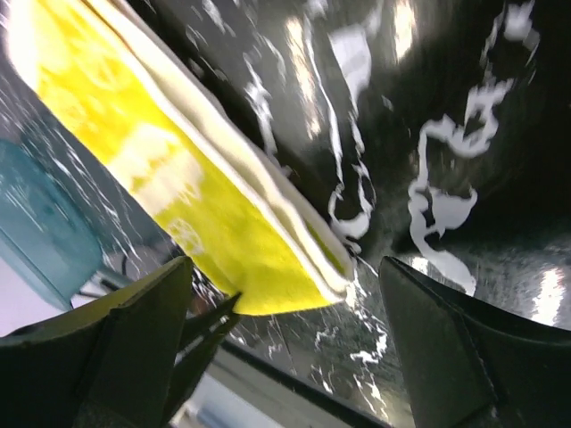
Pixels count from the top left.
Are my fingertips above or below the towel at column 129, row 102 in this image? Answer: The fingertips appear below the towel at column 129, row 102 in the image.
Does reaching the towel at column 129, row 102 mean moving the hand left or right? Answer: It's left for the towel at column 129, row 102.
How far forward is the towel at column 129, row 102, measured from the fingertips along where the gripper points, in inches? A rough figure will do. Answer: Approx. 3 inches.
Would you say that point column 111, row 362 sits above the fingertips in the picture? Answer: No.
